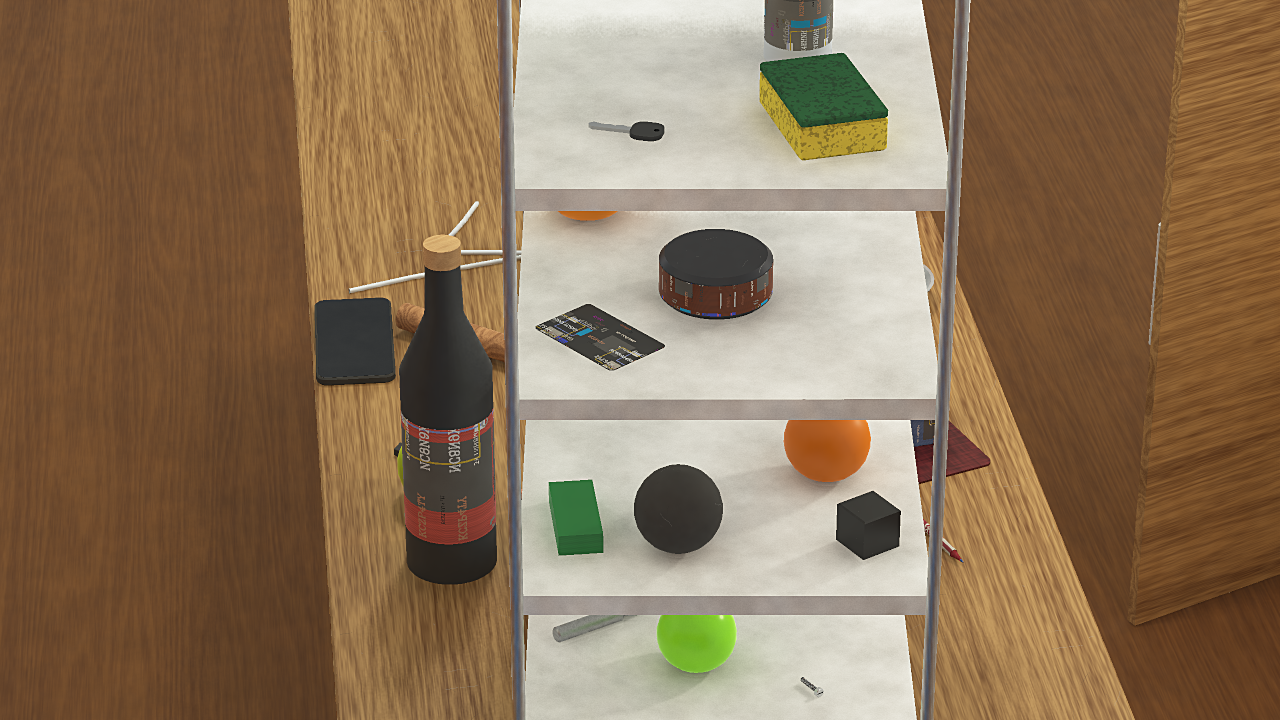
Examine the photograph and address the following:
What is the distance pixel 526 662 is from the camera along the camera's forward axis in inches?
109.82

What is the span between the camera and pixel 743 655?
9.179 ft

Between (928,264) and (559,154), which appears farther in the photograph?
(928,264)

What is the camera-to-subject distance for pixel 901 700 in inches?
108.06

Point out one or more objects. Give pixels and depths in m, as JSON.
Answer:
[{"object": "can", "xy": [715, 274], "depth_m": 2.574}, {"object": "card", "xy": [600, 337], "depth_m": 2.563}]

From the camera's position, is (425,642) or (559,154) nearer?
(559,154)

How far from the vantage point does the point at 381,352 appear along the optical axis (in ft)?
10.610

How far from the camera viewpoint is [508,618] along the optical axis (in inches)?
113.11

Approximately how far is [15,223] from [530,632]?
2336 mm

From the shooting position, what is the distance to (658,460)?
2735 mm

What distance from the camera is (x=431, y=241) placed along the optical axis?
9.190 ft

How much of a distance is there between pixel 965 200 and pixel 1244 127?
1.226m

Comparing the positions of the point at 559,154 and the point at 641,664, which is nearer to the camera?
the point at 559,154

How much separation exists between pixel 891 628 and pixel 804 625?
7.0 centimetres

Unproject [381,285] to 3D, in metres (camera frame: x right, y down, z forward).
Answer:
(-0.247, -0.071, 3.357)

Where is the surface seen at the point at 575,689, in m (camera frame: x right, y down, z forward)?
(-0.051, 0.259, 2.758)

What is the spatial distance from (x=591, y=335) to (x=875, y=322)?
210mm

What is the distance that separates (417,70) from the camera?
12.390ft
